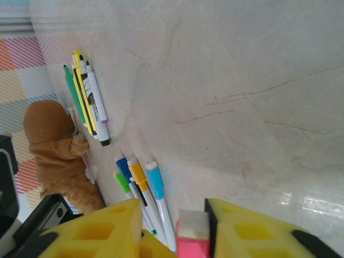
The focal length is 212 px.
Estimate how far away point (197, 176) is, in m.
0.170
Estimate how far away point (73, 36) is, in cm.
31.5
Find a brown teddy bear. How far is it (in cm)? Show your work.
Pixel: (53, 150)
Opposite edges: (45, 99), (74, 206)
Apparent size = sqrt((74 - 45)^2 + (206 - 99)^2) = 111 px
True size ≈ 25.8 cm
Distance = focal length * true size / apparent size = 212 * 25.8 / 111 = 49.3 cm
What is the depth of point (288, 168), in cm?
10.5
